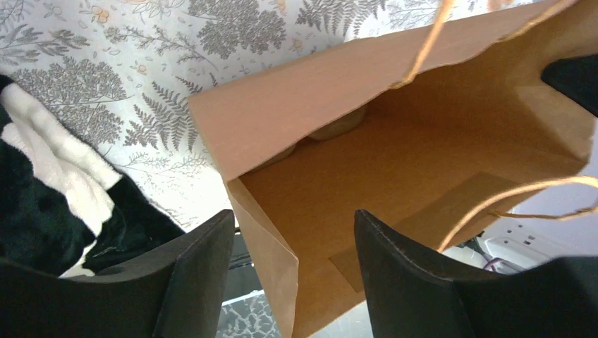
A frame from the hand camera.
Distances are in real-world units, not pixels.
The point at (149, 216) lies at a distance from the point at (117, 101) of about 0.15 meters.
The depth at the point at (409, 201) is 0.25 meters.
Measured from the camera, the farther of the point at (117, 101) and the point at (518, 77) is the point at (117, 101).
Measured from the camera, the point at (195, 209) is 0.45 meters away.
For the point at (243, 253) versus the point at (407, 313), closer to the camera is the point at (407, 313).
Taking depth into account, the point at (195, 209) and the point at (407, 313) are 0.41 meters apart.
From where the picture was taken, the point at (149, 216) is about 0.41 meters away.
